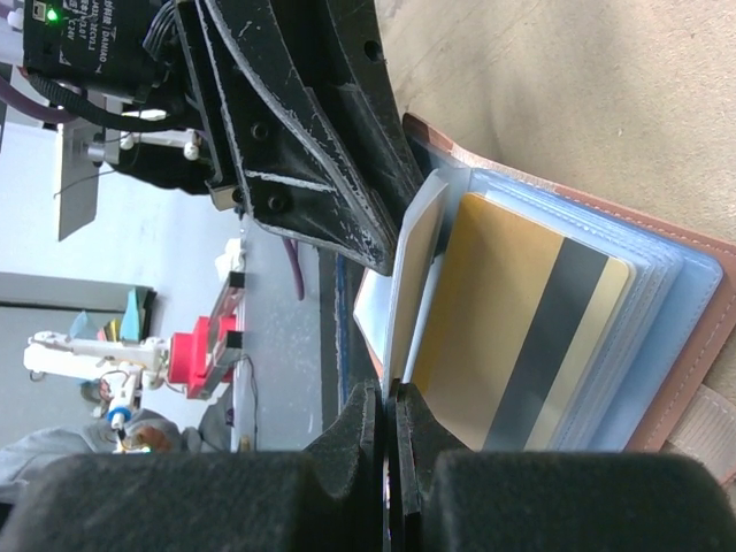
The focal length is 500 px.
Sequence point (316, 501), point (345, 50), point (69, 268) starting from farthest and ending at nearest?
point (69, 268)
point (345, 50)
point (316, 501)

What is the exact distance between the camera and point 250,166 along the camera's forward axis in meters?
0.197

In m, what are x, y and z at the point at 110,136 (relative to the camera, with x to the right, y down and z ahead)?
(-0.632, -0.344, 1.259)

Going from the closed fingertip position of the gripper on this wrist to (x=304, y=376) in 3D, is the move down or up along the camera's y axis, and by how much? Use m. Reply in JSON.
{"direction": "down", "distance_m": 0.063}

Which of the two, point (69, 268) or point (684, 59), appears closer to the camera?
point (684, 59)

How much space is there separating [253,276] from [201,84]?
0.644 meters

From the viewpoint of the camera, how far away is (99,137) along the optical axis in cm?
128.3

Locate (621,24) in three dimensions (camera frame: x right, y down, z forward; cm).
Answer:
(9.7, -9.6, 18.6)

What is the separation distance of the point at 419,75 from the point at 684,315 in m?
0.274

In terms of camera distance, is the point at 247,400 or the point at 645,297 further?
the point at 247,400

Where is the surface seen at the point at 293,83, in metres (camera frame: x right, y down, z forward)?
(-0.025, -0.065, 0.170)

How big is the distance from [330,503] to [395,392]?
84mm

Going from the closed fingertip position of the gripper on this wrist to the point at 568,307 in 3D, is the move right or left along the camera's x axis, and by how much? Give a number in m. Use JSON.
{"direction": "right", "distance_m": 0.049}

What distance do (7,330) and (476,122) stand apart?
327.7cm

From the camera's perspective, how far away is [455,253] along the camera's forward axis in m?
0.156

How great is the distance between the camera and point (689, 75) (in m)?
0.157

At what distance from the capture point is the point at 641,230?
126 millimetres

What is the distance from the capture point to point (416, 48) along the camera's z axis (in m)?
0.359

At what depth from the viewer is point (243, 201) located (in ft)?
0.706

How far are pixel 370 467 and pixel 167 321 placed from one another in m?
3.022

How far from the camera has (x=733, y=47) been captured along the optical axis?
0.145 m

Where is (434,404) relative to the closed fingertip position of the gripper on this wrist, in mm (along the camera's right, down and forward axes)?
(17, 6, 23)

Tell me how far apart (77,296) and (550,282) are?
3234 mm

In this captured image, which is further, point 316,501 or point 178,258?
point 178,258

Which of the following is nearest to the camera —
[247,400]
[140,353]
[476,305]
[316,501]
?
[316,501]

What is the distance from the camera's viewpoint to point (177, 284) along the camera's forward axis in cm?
293.8

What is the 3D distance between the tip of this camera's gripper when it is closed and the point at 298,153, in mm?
101
